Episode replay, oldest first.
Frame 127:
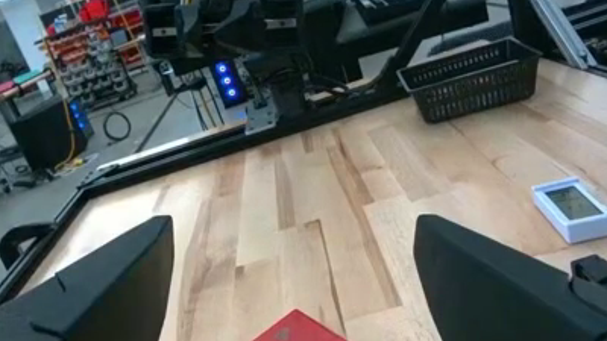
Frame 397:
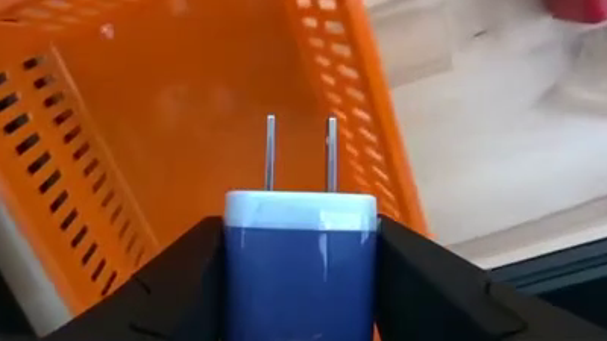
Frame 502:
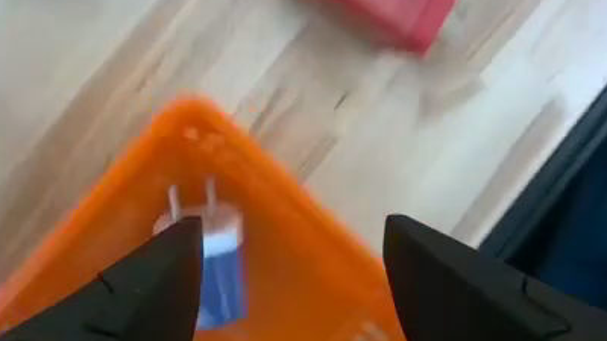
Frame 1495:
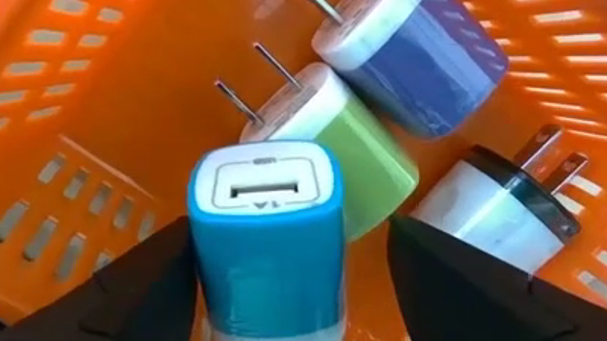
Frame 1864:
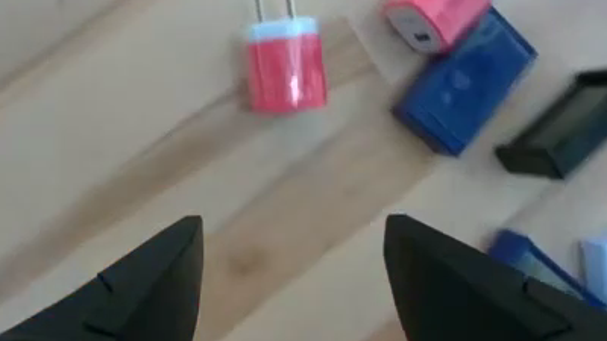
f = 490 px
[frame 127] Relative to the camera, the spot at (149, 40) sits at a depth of 56.5 centimetres.
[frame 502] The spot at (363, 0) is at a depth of 16.5 centimetres.
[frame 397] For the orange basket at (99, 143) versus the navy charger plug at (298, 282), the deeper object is the orange basket.
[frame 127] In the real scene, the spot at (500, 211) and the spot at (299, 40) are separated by 27.6 centimetres, point to point.
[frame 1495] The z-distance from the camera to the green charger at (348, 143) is 10.4 centimetres.
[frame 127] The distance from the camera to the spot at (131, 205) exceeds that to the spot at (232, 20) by 18.6 centimetres.
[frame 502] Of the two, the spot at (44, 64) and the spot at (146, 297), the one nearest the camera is the spot at (146, 297).
